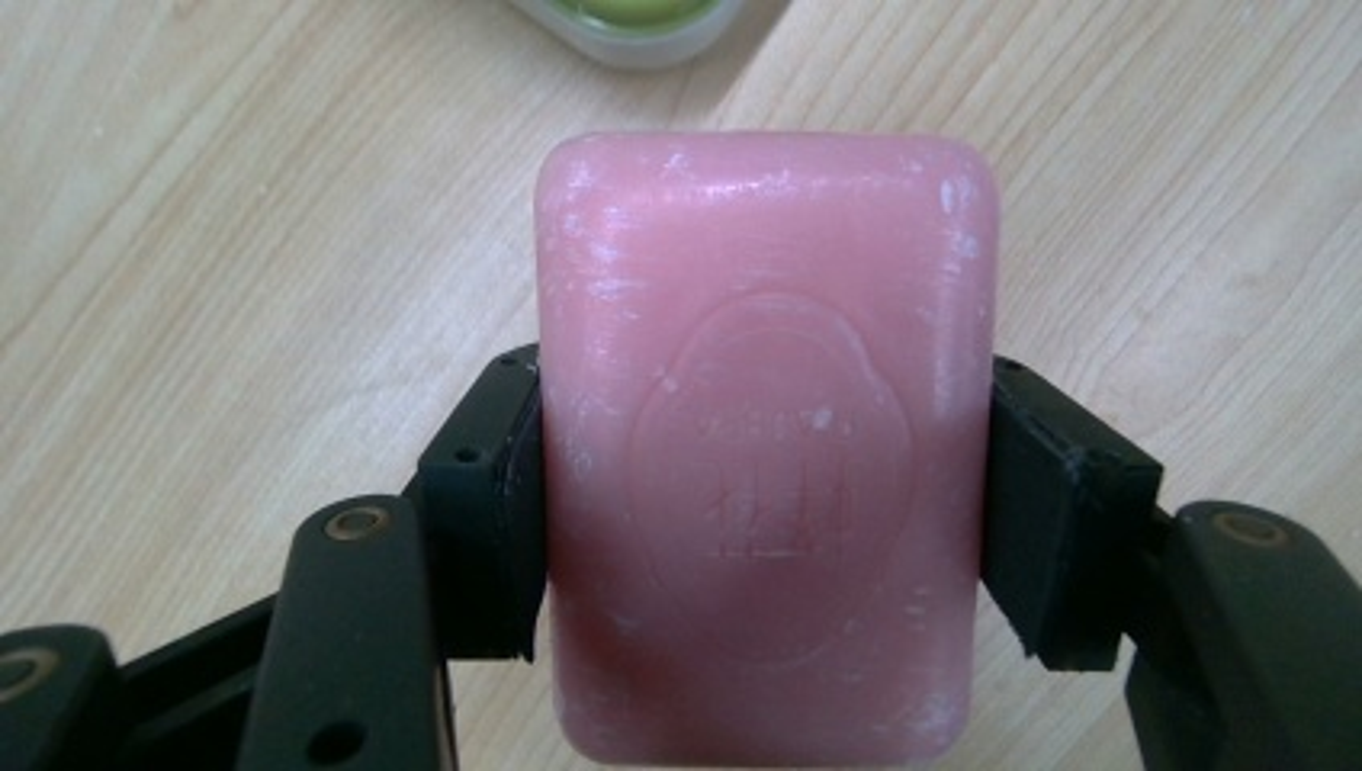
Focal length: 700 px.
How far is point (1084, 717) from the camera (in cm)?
17.4
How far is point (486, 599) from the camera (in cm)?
6.9
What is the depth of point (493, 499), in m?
0.065
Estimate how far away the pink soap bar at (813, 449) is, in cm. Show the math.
Actual size ≈ 4.6 cm
Endpoints: (547, 449), (984, 449)
Size in pixels = 984 - 547 = 437 px
Distance = focal length * actual size / size in pixels = 700 * 4.6 / 437 = 7.4 cm
